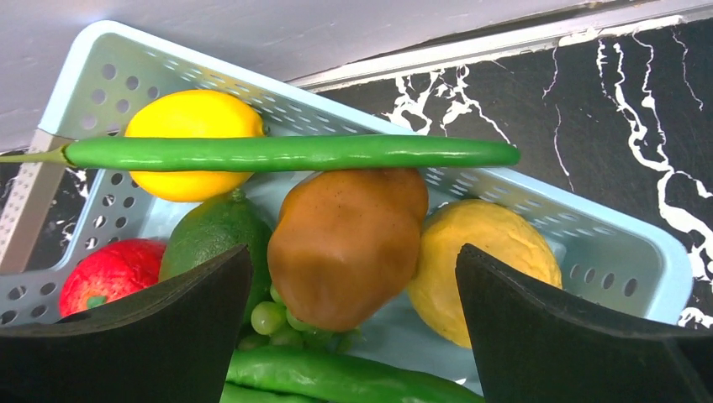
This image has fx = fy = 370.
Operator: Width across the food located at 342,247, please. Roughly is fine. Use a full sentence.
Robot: In reality, the food located at 342,247 is 0.06 m wide.
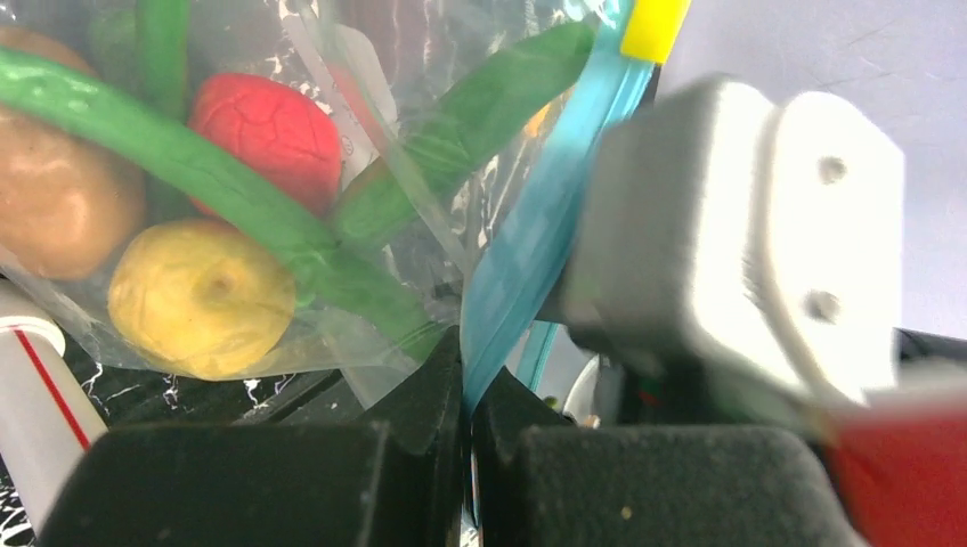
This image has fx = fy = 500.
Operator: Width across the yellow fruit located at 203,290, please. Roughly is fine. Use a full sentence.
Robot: In reality, the yellow fruit located at 203,290 is 0.07 m wide.
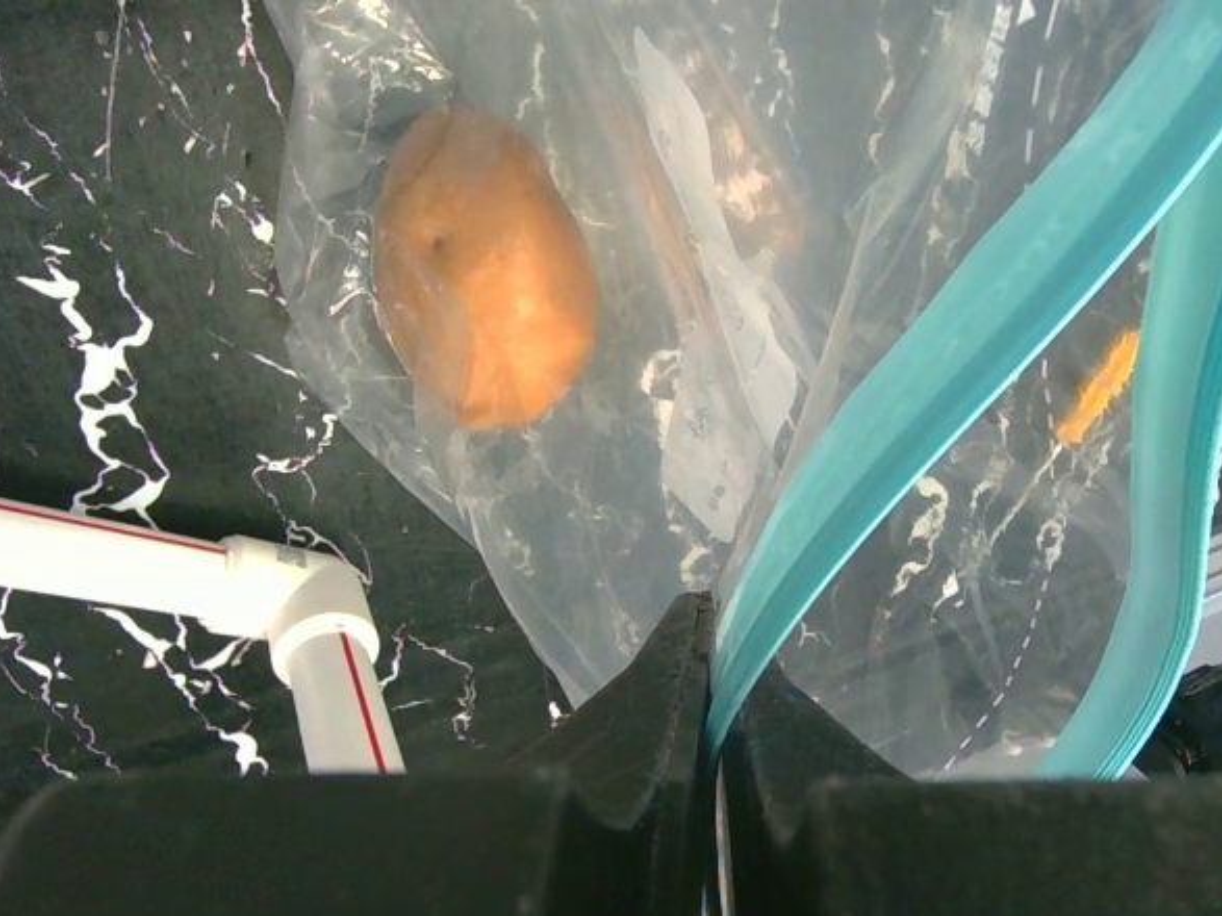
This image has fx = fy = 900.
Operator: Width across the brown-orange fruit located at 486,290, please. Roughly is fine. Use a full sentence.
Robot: In reality, the brown-orange fruit located at 486,290 is 0.07 m wide.
